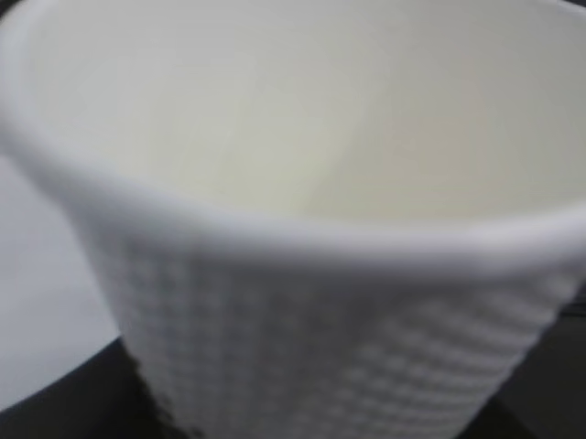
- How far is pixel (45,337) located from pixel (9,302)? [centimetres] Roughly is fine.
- 7 centimetres
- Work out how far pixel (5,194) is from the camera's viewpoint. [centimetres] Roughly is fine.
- 62 centimetres
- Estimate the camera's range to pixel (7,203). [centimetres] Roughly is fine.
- 60 centimetres
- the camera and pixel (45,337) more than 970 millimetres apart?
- no
